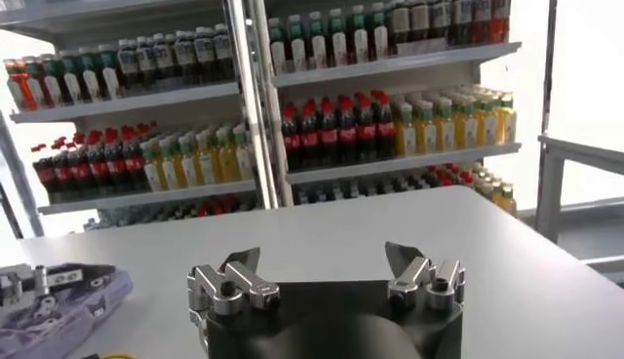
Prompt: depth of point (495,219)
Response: about 21.0 inches

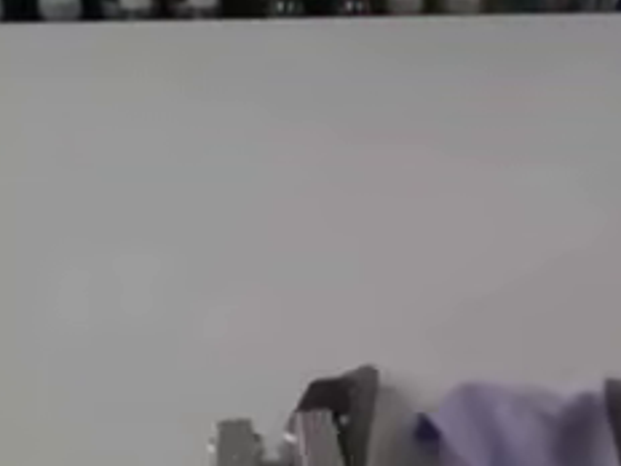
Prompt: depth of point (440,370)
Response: about 9.4 inches

